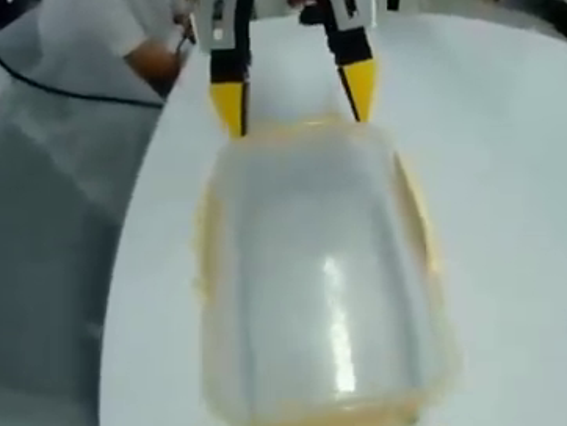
Of the spot at x=162, y=254 and the container at x=323, y=284, the one in front from the camera's view is the container at x=323, y=284.
distance from the spot at x=469, y=111 to the container at x=323, y=284 is roughly 27.2 centimeters
The depth of the spot at x=173, y=122 is 38.1 centimeters.
Looking through the camera, the spot at x=418, y=27 is about 51.3 centimeters away.
The camera's distance to the spot at x=469, y=111 comes out to 32.6 centimeters.
Measured in 3D, the distance from the spot at x=190, y=165 to the spot at x=162, y=254 is 10.2 centimeters.
Checking the spot at x=411, y=368 against the spot at x=190, y=165, the farther from the camera turns out to be the spot at x=190, y=165.
Looking through the camera, the spot at x=108, y=97 is about 35.5 centimeters away.
